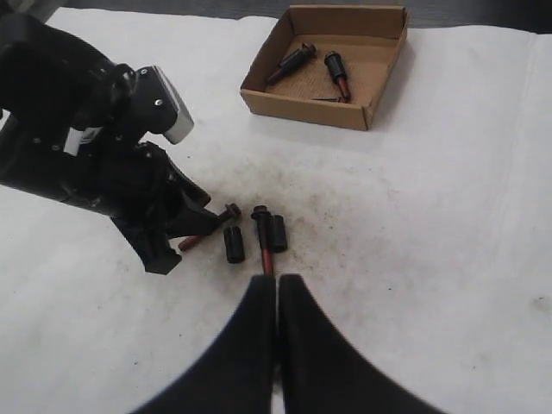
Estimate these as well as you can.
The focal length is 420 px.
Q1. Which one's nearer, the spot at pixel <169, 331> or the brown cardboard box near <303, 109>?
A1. The spot at pixel <169, 331>

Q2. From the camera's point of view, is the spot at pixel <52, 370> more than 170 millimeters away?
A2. Yes

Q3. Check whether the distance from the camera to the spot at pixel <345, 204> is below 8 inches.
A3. No

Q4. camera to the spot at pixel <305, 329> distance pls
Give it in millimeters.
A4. 86 millimeters

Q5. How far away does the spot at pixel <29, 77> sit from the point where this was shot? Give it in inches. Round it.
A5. 10 inches

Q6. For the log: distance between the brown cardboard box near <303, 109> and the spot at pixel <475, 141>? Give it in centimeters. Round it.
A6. 18 centimeters

